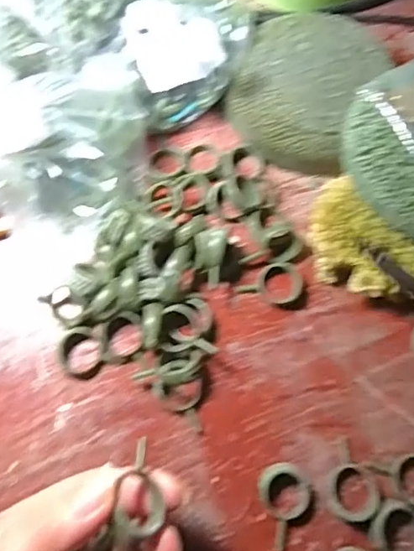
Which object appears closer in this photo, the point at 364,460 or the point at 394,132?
the point at 394,132

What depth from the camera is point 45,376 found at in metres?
0.286

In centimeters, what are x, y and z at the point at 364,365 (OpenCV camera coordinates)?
(8.4, 4.5, 29.6)

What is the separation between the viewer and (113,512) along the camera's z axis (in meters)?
0.209

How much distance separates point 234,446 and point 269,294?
0.080 metres

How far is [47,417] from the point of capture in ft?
0.923

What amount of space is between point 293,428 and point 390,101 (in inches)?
6.94

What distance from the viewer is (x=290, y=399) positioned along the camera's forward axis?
0.949 ft

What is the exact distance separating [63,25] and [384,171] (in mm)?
188

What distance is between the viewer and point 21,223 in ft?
0.947

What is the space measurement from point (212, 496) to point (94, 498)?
0.283 ft

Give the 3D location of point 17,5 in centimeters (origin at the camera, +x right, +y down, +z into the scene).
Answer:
(-10.2, -14.5, 25.1)

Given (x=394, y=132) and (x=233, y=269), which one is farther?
(x=233, y=269)

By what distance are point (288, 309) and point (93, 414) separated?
0.118m

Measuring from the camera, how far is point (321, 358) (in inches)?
11.63

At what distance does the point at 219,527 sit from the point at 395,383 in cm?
11.4

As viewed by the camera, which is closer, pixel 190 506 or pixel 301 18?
pixel 190 506

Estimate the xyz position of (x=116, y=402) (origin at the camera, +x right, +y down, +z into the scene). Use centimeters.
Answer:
(-4.8, 6.3, 28.5)

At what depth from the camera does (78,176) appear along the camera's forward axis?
0.911 ft

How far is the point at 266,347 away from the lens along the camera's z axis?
11.59 inches

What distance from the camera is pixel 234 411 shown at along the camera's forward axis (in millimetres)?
287
